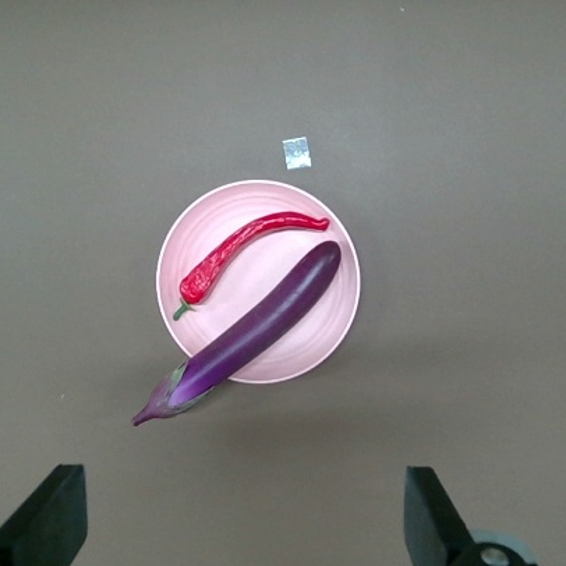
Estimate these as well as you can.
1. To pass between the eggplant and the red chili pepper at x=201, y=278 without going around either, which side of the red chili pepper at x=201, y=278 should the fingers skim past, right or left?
Right
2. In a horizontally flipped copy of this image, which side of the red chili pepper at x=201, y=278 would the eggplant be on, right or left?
Left
